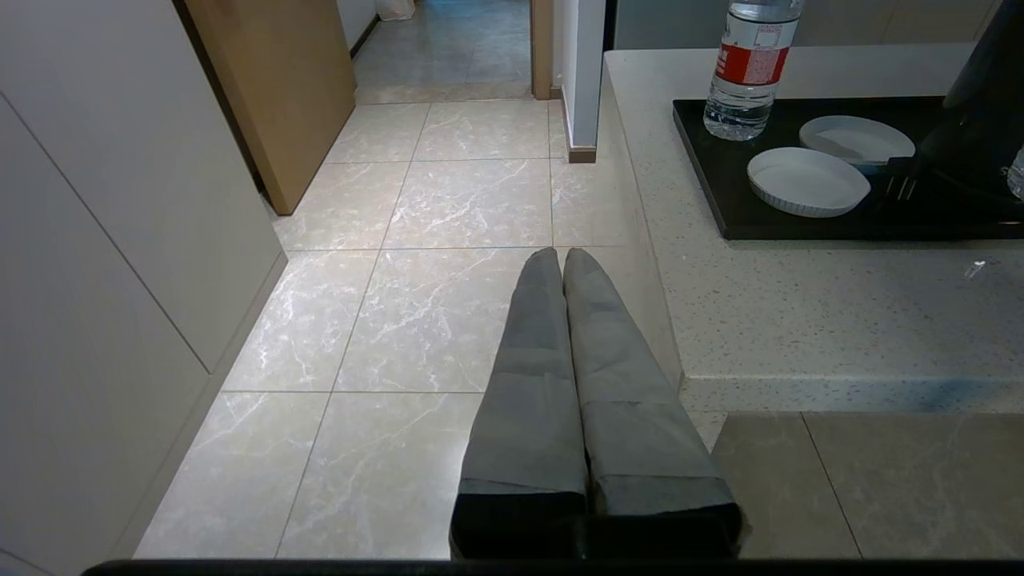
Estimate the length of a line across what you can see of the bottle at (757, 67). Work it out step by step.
Actual size ≈ 6.2 cm
Opposite edges: (717, 58), (780, 73)
Size in the image = √((780 - 717)² + (73 - 58)²) = 65 px
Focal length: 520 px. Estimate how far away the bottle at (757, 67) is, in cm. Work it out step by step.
Distance from the camera = focal length × actual size / size in the image = 520 × 6.2 / 65 = 49.6 cm
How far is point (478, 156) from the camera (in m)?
2.406
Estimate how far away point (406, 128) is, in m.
2.659
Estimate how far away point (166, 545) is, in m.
1.102
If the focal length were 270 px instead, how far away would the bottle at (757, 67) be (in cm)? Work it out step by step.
Distance from the camera = focal length × actual size / size in the image = 270 × 6.2 / 65 = 25.8 cm
